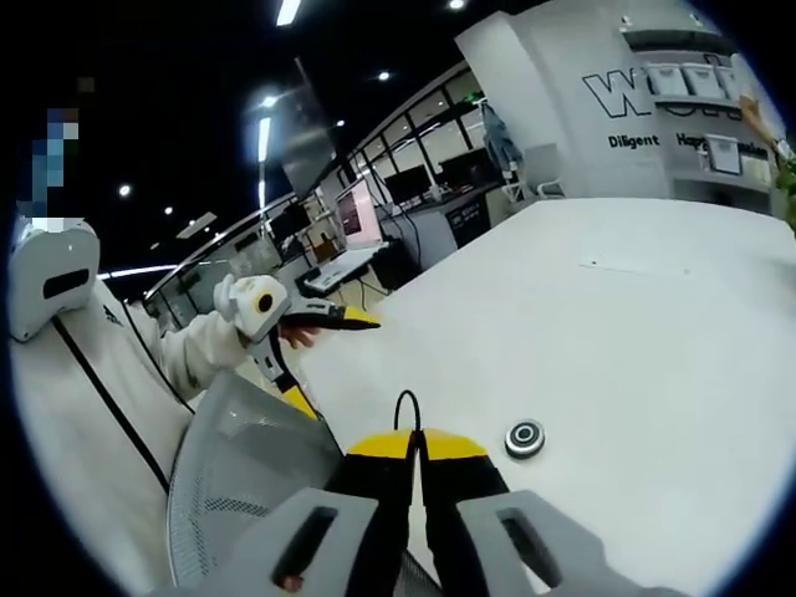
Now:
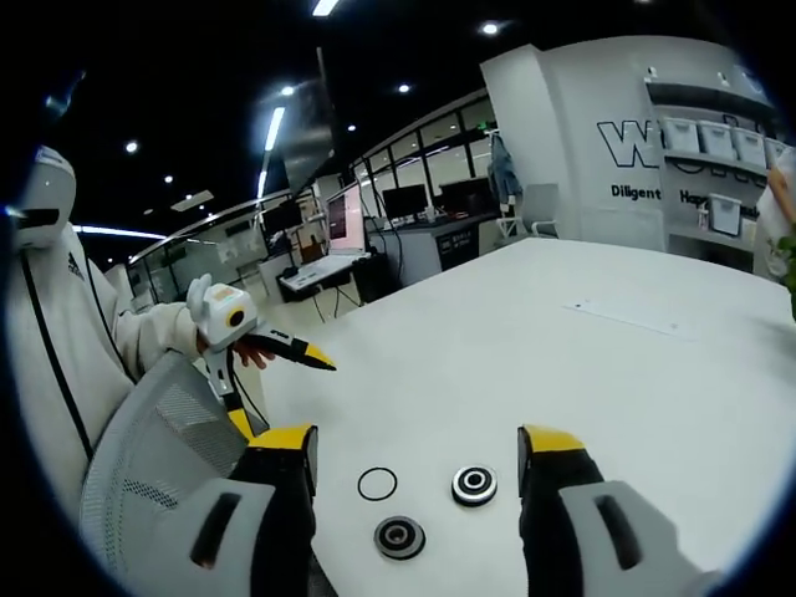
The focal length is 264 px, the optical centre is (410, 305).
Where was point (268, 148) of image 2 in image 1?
[261, 159]
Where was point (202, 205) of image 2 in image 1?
[207, 228]
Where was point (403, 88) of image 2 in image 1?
[383, 76]
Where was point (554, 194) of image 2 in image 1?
[553, 154]
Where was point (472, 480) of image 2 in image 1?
[522, 434]
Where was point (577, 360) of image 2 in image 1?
[599, 313]
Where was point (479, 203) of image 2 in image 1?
[481, 174]
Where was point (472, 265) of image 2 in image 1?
[486, 237]
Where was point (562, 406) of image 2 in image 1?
[591, 357]
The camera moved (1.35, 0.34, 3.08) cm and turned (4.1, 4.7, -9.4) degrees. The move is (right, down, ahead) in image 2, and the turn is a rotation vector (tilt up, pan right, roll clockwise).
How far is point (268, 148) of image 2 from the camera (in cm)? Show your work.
Same point in image 1: (261, 159)
Lens distortion: too large to triangulate
Estimated depth ≈ 293.0 cm
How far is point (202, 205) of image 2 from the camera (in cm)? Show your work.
Same point in image 1: (207, 228)
Lens distortion: too large to triangulate
Estimated depth ≈ 395.7 cm
